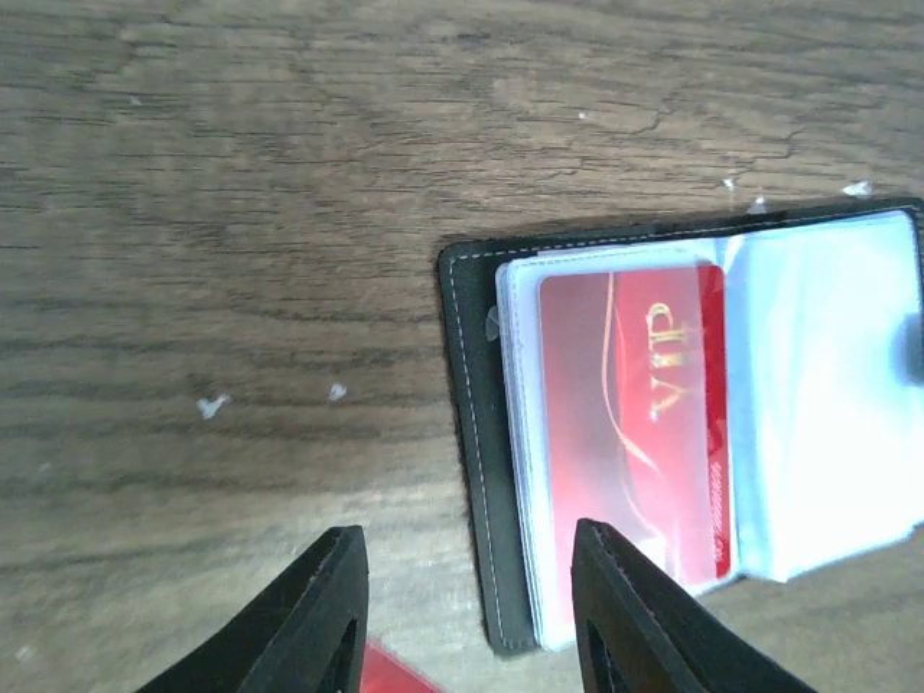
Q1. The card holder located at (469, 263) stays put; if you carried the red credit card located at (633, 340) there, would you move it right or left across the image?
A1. Left.

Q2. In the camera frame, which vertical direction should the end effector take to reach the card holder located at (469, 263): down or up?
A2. Up.

